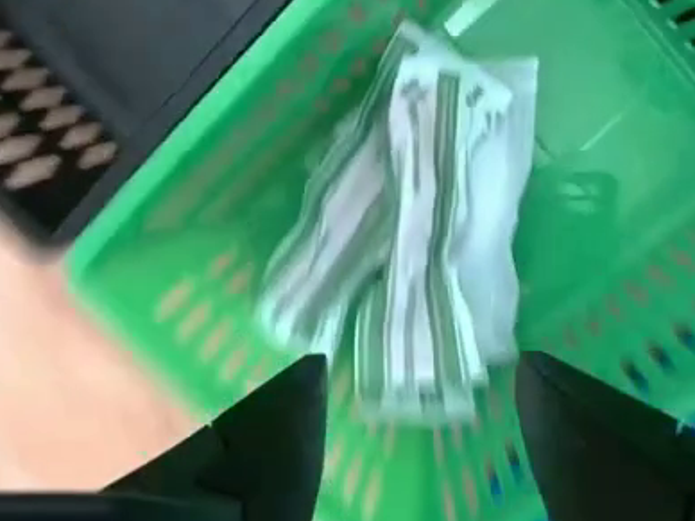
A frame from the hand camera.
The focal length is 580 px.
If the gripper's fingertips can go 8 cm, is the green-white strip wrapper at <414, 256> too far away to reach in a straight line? No
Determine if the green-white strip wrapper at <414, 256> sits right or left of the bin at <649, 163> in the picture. Left
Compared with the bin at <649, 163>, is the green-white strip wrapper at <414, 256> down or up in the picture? Down
